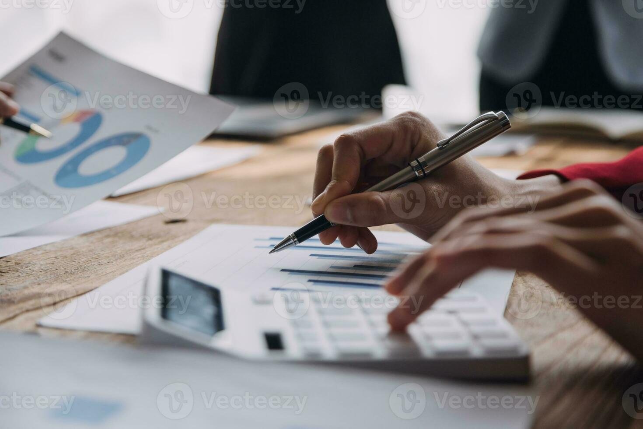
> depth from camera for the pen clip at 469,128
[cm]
Roughly 49.3 cm.
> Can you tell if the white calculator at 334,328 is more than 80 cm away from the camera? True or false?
false
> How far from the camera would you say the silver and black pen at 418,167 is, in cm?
That's 48.4 cm.
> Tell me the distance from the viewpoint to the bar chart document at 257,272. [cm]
Depth: 44.9 cm.
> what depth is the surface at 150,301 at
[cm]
I'd say 36.6 cm.
